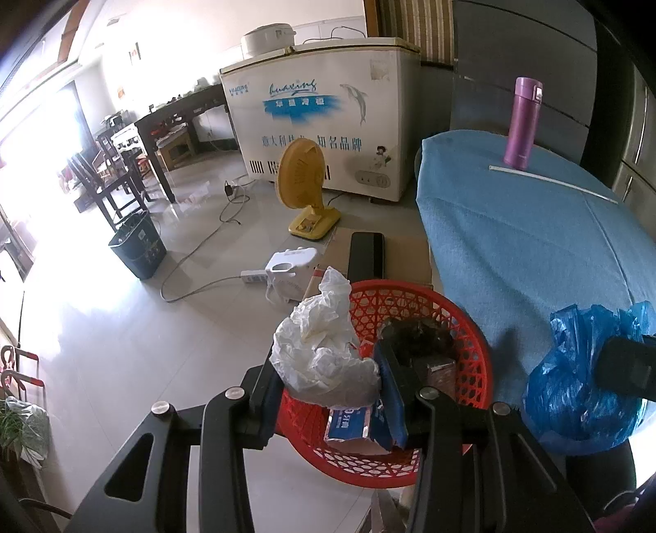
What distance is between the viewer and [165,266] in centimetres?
124.3

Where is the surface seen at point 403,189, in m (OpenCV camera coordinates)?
(0.408, -0.488, 1.247)

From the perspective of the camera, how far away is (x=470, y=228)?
28.1 cm

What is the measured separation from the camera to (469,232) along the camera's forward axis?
0.912 ft

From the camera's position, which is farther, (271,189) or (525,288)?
(271,189)

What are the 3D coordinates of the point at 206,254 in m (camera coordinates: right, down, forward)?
(-0.658, -0.139, 1.249)

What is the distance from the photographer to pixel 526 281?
221mm

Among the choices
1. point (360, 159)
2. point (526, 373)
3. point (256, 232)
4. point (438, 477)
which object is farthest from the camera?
point (256, 232)

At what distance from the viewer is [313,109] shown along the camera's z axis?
1033mm

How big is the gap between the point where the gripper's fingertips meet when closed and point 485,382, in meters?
0.20

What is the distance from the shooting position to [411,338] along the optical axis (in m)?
0.29

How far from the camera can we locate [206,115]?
81.42 inches

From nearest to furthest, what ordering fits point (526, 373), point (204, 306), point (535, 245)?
point (526, 373)
point (535, 245)
point (204, 306)

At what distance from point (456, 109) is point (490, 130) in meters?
0.15

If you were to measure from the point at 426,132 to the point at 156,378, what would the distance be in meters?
1.97

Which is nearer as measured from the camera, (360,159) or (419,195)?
(419,195)

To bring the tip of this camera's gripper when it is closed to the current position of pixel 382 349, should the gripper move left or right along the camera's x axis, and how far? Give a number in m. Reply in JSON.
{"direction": "right", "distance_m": 0.023}

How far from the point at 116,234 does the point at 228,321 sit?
2.975 ft

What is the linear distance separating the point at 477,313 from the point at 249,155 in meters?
1.63

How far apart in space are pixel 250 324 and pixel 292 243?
454 millimetres

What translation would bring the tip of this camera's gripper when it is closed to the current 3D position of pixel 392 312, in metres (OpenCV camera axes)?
(0.086, 0.007, 0.195)

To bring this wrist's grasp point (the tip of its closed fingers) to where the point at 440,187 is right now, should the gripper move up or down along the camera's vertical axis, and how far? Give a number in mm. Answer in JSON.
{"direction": "up", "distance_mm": 178}

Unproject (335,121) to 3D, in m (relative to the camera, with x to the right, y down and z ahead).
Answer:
(0.036, -0.766, 1.039)

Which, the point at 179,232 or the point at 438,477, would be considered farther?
the point at 179,232

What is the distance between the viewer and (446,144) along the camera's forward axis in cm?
46.9

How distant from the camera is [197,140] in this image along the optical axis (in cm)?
241.8

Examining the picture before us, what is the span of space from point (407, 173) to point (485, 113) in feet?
1.98
